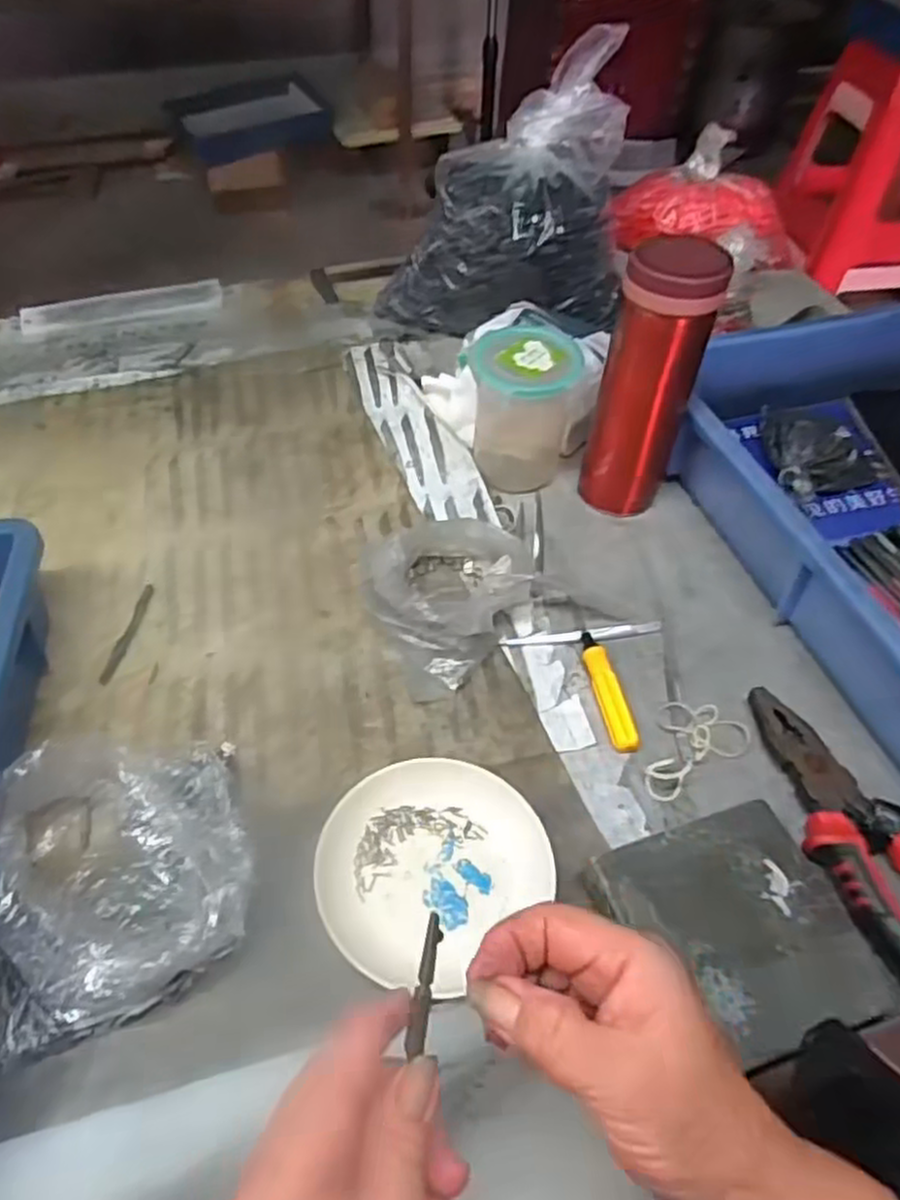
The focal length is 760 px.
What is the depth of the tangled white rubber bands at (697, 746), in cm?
44.7
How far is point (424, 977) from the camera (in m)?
0.261
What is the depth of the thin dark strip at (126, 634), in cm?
51.3
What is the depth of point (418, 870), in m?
0.386
